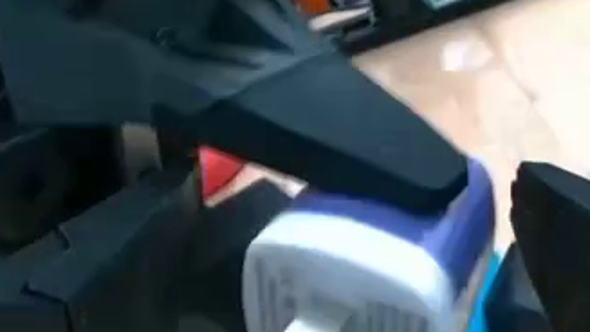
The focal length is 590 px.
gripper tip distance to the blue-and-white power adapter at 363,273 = 1.2 in
